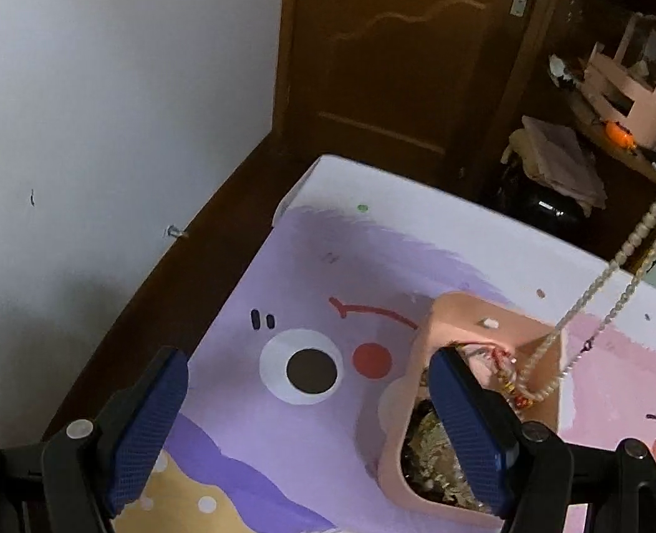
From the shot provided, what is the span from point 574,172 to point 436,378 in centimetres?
118.1

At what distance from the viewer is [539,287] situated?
39.8 cm

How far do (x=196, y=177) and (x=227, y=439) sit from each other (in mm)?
997

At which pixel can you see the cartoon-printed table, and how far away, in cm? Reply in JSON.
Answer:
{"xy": [244, 292], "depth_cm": 33.6}

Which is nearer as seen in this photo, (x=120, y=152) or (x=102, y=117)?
(x=102, y=117)

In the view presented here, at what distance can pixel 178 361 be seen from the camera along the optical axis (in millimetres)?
103

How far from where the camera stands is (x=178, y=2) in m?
0.659

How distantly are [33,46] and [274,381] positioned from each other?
59.4cm

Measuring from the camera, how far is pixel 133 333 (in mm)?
964

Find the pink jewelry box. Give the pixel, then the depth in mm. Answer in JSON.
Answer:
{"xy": [468, 323], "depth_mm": 332}

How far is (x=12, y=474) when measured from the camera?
2.08 inches

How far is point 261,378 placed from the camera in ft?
0.939

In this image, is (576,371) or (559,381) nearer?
(559,381)

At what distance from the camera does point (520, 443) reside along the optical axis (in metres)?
0.071

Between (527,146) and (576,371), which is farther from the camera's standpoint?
(527,146)

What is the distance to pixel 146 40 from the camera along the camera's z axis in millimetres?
633

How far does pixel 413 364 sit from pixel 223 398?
5.71 inches

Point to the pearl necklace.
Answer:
(636,261)

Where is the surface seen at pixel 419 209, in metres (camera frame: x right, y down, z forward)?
(0.110, -0.068, 0.448)

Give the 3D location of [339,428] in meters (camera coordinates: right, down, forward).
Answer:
(0.010, 0.121, 0.269)
